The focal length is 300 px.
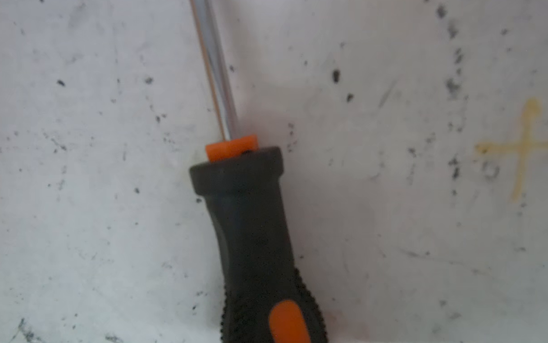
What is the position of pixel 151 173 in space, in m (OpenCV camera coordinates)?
(-0.039, 0.001, 0.094)

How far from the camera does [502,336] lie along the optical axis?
0.099 m

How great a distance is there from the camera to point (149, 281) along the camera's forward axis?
4.03 inches

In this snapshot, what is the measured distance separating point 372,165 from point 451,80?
0.029 meters

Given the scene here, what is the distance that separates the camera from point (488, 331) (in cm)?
9.9

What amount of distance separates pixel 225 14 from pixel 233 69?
0.042 feet

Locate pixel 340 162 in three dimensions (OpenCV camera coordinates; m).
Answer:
(0.020, -0.002, 0.090)

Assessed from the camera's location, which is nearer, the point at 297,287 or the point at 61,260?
the point at 297,287

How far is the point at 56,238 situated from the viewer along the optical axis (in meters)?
0.101

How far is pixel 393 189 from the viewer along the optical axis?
3.59 inches

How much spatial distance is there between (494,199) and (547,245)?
0.074ft

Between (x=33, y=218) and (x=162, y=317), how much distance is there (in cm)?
5.4

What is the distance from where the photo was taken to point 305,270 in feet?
0.323

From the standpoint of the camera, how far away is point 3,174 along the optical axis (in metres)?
0.097

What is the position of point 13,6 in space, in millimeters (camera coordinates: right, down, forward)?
(-73, -43, 87)

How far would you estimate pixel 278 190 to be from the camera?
0.257 feet

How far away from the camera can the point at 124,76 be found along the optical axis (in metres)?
0.089

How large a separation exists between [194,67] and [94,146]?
39 mm

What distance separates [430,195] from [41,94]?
0.394 feet
